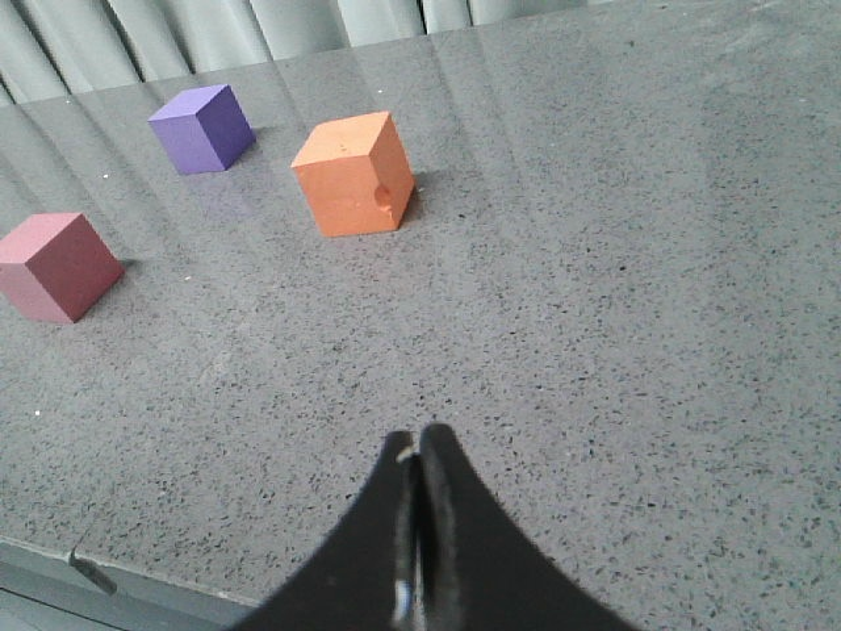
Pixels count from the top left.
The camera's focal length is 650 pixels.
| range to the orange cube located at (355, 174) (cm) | 43 |
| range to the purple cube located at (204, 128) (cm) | 59 |
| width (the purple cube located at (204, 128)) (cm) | 8 |
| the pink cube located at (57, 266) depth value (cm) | 47 |
